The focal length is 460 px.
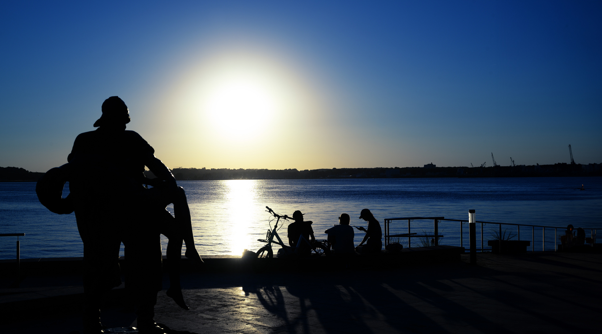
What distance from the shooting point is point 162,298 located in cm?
717

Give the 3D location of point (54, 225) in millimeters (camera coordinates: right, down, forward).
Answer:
(-22704, 5423, 42594)

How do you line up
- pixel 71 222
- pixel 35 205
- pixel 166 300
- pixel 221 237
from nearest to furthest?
pixel 166 300, pixel 221 237, pixel 71 222, pixel 35 205

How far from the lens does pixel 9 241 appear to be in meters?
31.1

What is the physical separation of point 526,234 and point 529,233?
0.89 m

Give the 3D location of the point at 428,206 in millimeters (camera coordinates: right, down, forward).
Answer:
(17241, 5384, 62688)

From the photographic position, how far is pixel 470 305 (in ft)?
21.3

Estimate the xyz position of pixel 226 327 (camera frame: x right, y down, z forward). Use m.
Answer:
(-0.88, 1.89, 5.45)

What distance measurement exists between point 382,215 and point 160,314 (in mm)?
42856

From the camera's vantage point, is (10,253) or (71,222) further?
(71,222)

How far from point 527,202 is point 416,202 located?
17.4m

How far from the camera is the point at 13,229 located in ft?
131

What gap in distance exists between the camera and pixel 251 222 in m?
43.8

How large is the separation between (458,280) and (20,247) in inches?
1157

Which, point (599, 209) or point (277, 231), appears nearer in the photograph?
point (277, 231)

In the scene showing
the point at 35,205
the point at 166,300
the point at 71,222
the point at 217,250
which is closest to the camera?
the point at 166,300

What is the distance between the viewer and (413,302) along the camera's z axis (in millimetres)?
6734

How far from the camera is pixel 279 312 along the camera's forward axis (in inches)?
245

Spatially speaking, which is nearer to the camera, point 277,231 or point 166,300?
point 166,300

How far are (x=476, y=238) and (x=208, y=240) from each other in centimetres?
1849

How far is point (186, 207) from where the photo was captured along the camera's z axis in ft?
14.8

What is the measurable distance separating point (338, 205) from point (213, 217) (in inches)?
888

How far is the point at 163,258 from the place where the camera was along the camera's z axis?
1172 centimetres
